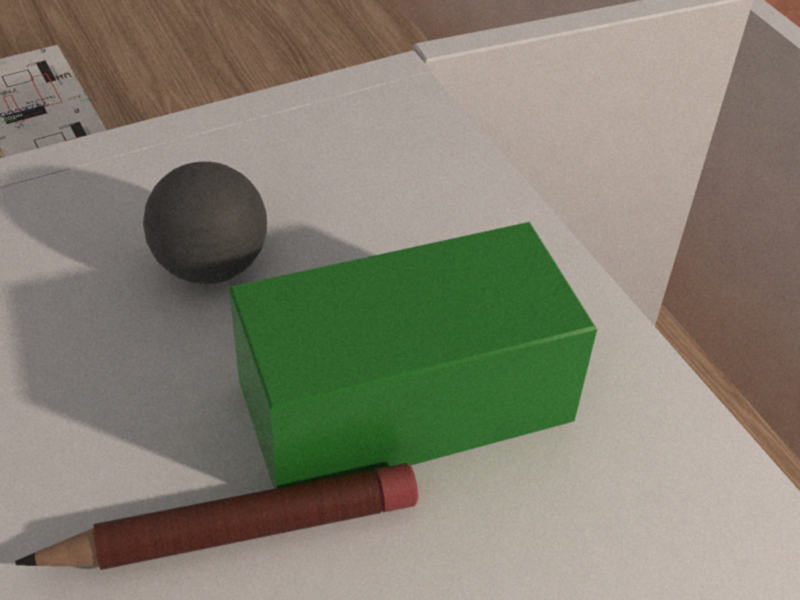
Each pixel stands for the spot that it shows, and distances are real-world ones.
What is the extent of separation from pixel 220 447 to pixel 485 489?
78mm

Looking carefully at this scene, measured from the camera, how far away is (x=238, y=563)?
0.300 meters

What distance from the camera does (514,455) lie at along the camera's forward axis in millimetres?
328

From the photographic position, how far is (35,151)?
16.33 inches

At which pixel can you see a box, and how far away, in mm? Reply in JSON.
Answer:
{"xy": [409, 354], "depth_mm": 297}

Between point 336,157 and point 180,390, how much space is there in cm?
12.1

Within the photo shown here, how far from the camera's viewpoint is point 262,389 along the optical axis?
11.41 inches

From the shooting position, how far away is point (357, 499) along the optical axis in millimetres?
303

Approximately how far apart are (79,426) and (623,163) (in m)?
0.326

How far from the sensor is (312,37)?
121.8cm

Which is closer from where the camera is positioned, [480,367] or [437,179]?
[480,367]

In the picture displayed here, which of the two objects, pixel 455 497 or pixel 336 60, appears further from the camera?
pixel 336 60

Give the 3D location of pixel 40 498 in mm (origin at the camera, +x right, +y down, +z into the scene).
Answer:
(-101, 56, 312)

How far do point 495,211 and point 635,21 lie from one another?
14.7 cm

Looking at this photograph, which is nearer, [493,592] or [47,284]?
[493,592]

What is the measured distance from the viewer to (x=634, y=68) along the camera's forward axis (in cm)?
51.4

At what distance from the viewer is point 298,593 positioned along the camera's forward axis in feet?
0.967

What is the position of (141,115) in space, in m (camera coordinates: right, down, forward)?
(-0.258, -0.184, 1.112)
